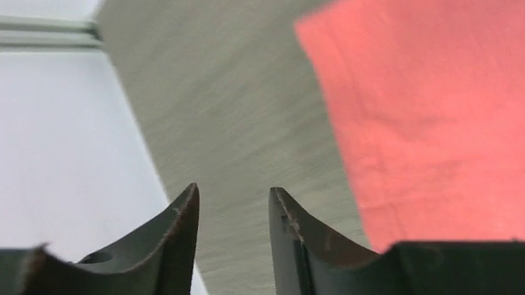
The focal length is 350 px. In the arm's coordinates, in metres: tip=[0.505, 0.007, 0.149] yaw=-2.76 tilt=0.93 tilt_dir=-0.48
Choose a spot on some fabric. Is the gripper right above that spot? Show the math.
Fabric: pixel (416, 55)
Where the gripper would land: (355, 145)
Error right in the picture ≈ 0.034 m
Error up in the picture ≈ 0.062 m
Picture right, in the arm's axes = (cos(yaw), sin(yaw)) = (cos(-2.76), sin(-2.76)) = (-0.928, -0.372)
Picture up, in the arm's axes = (-sin(yaw), cos(yaw)) = (0.372, -0.928)
Move = error right * picture right + error up * picture up = 0.034 * (-0.928, -0.372) + 0.062 * (0.372, -0.928) = (-0.008, -0.070) m
New position = tip + move = (0.505, 0.007) + (-0.008, -0.070) = (0.497, -0.063) m
Distance to move = sqrt((-0.008)^2 + (-0.070)^2) = 0.070 m
Lined up (within 0.02 m)? 0.070 >= 0.02, so no
